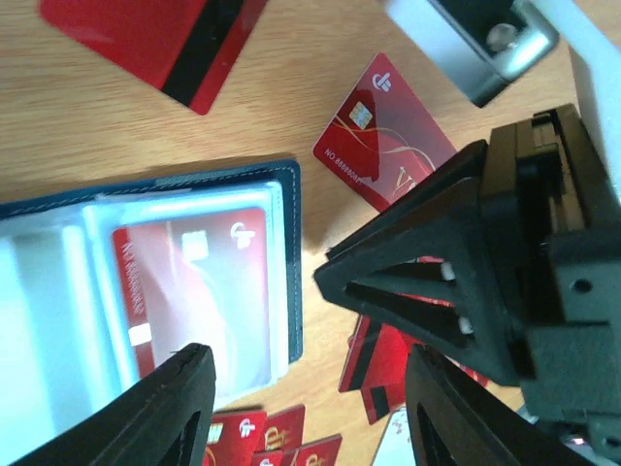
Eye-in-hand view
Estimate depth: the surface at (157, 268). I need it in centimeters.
Close to 13.3 cm.
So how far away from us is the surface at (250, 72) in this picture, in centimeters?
That's 13.7 cm.
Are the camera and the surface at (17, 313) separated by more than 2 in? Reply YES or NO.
YES.
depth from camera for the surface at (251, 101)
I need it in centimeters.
The camera is 14.1 cm from the surface at (251, 101).
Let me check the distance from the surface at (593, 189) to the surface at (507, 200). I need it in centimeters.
1.8 cm or so.
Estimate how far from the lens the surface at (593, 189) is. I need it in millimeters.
Its depth is about 85 mm.
